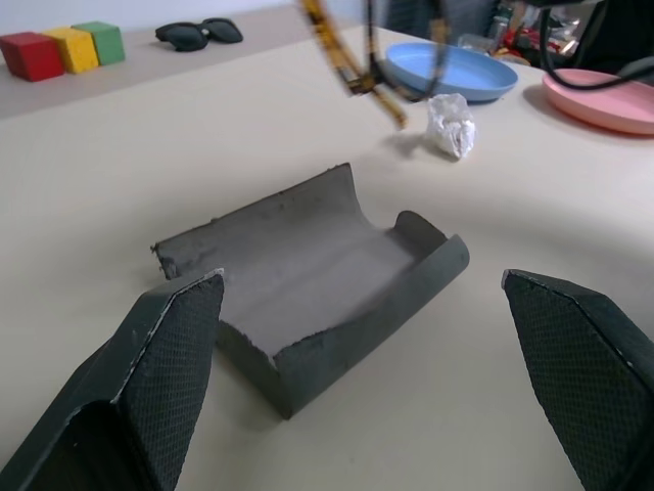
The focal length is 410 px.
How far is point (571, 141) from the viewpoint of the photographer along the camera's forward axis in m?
0.469

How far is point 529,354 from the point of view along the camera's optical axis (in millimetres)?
91

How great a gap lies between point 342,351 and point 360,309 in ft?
0.169

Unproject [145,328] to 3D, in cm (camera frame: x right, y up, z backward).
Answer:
(-3.0, -1.4, -6.6)

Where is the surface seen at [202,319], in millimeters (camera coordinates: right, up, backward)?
(-27, -16, -88)

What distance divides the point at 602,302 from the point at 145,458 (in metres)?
0.083

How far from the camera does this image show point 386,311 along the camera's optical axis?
8.32 inches

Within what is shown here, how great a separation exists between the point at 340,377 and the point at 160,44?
24.28 inches

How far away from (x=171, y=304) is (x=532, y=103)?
2.000 ft

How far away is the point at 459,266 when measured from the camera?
0.242m

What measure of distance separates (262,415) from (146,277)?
0.113 metres

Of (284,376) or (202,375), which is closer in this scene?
(202,375)

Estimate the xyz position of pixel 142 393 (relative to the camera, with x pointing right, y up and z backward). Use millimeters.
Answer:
(-28, -22, -61)

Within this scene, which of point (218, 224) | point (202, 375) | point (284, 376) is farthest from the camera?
point (218, 224)

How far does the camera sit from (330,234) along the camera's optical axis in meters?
0.289

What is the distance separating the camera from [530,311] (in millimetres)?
90

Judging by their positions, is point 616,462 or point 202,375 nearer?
point 616,462

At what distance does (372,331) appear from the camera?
0.206 metres

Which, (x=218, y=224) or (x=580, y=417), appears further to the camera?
(x=218, y=224)

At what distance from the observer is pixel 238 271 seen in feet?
0.826

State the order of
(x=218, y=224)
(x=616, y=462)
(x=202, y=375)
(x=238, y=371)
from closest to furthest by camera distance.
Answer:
(x=616, y=462) → (x=202, y=375) → (x=238, y=371) → (x=218, y=224)

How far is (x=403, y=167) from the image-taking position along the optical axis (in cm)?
38.1

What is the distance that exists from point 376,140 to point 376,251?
178 millimetres
